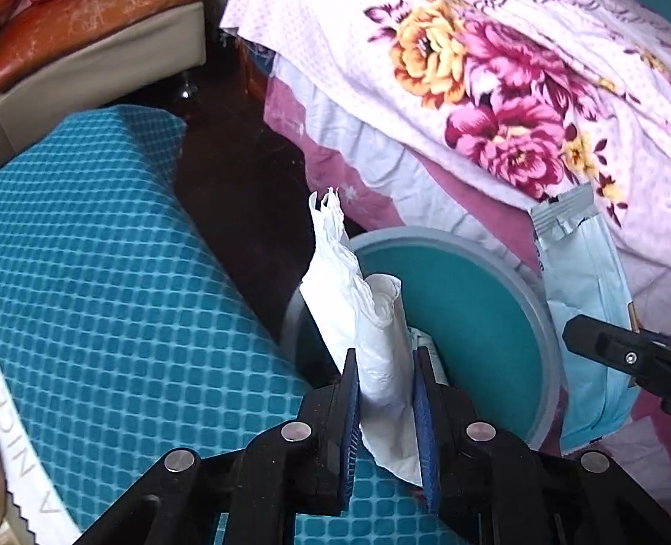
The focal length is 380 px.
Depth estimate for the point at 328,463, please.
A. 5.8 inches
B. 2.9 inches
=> B. 2.9 inches
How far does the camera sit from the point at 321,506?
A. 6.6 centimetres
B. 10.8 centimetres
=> A. 6.6 centimetres
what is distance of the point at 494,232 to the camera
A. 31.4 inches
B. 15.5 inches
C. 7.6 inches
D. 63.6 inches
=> B. 15.5 inches
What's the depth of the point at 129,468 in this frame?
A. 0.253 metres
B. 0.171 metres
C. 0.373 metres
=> B. 0.171 metres
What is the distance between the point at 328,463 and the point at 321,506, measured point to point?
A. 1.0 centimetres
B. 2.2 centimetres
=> A. 1.0 centimetres
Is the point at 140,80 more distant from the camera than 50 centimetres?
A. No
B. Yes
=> B. Yes
